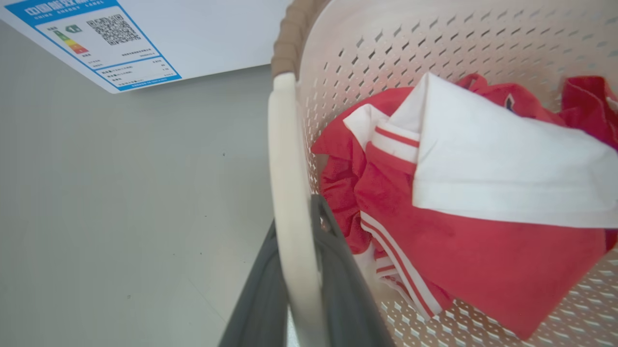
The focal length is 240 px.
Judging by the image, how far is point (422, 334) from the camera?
17.3cm

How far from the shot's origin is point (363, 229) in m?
0.192

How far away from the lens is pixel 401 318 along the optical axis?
180mm

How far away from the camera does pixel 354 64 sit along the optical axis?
6.56 inches

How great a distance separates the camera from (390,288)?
200 mm
